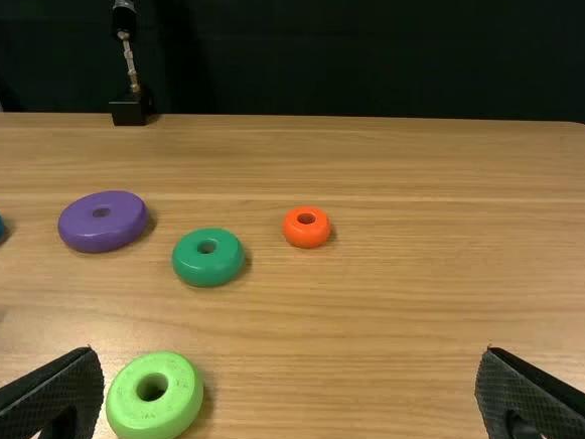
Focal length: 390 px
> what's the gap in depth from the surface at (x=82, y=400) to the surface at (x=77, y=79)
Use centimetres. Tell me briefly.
Estimated 61.9 centimeters.
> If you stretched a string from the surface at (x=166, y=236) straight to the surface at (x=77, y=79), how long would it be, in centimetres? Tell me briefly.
Roughly 51.8 centimeters.
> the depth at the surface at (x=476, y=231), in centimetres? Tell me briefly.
Roughly 37.9 centimeters from the viewpoint.
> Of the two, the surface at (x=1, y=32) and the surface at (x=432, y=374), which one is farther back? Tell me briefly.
The surface at (x=1, y=32), by depth.
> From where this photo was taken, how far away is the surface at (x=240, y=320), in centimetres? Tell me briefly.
Roughly 28.4 centimeters.
